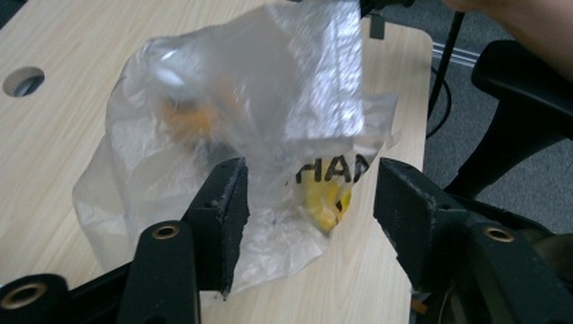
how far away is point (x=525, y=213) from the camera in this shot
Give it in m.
roughly 1.000 m
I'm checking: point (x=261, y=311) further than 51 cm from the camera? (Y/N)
N
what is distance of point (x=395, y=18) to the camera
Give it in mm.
roughly 1340 mm
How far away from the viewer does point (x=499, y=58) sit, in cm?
roughly 35.3 cm
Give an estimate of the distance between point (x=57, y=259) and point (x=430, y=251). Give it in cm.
roughly 35.4 cm
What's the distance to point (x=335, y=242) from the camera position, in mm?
roughly 310 mm
